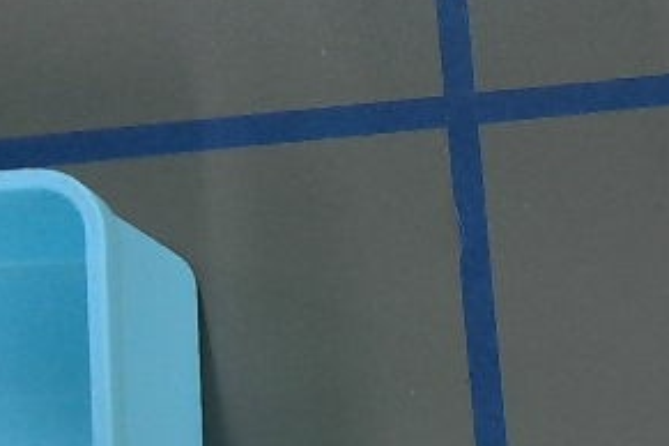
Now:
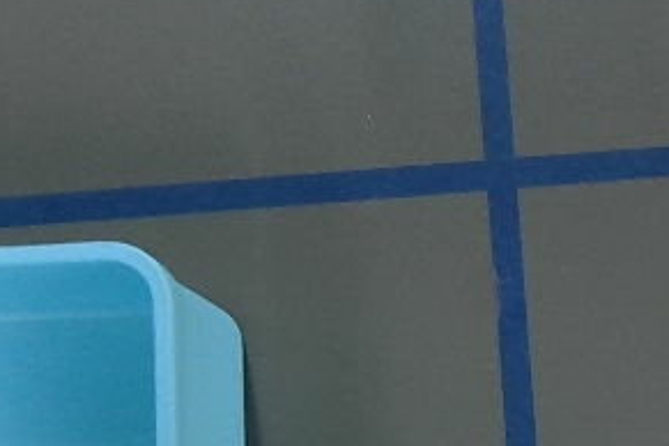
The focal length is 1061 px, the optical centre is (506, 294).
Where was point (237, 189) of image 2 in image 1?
[189, 131]
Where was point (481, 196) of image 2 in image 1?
[441, 133]
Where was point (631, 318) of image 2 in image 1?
[599, 257]
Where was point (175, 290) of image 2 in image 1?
[110, 220]
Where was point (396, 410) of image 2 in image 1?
[357, 356]
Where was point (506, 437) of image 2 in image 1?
[472, 382]
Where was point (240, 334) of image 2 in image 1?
[193, 278]
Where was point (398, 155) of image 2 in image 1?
[355, 92]
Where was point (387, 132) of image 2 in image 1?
[343, 69]
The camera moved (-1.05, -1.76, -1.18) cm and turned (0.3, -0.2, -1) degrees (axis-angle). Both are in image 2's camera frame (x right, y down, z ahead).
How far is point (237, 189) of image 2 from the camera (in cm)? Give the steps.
Same point in image 1: (189, 131)
Lens distortion: small
Without the rotation = (189, 131) rotated by (-0.3, 0.2, 1) degrees = (196, 131)
Shift in y = 131 - 189 = -58 px
Pixels from centre = 131 - 294 = -163 px
Depth = (focal length * move down - pixels from centre * move ahead) / shift = (1061 * (-1.76) - (-163) * (-1.18)) / (-58) = (-1867.36 - 192.34) / (-58) = -2059.7 / (-58) = 35.5 cm
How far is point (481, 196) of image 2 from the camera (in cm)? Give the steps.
Same point in image 1: (441, 133)
Lens distortion: small
Without the rotation = (441, 133) rotated by (-0.3, 0.2, 1) degrees = (448, 138)
Shift in y = 138 - 196 = -58 px
Pixels from centre = 138 - 294 = -156 px
Depth = (focal length * move down - pixels from centre * move ahead) / shift = (1061 * (-1.76) - (-156) * (-1.18)) / (-58) = (-1867.36 - 184.08) / (-58) = -2051.44 / (-58) = 35.4 cm
